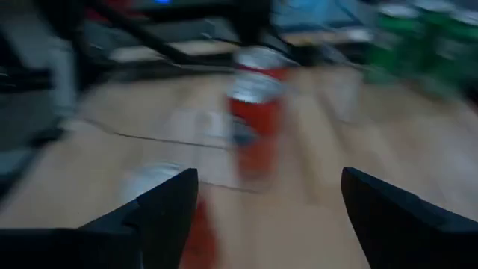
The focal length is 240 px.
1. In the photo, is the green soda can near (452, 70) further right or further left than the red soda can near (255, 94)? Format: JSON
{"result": "right"}
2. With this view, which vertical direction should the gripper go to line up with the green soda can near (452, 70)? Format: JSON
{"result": "up"}
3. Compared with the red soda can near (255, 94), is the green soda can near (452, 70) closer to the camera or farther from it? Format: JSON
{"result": "farther"}
